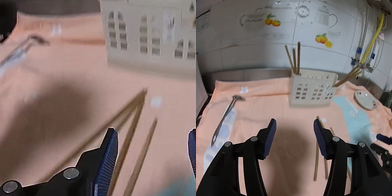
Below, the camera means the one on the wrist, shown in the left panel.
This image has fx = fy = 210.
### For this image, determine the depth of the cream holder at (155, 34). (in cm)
Roughly 32.4 cm.

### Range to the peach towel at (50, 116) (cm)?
It's about 34.3 cm away.

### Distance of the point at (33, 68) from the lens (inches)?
I'd estimate 17.9 in.

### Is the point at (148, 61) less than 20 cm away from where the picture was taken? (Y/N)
N.

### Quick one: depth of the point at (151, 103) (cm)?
Looks like 32.8 cm.

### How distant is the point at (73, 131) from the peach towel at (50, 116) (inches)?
Somewhere around 2.2 in.

